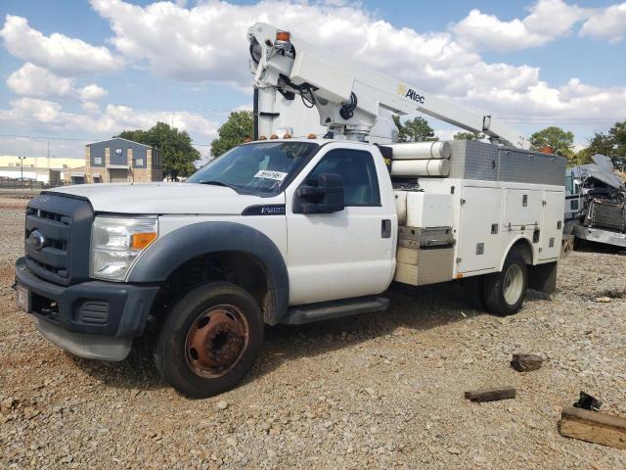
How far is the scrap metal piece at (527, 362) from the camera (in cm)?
477.3
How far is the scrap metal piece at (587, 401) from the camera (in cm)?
388.9
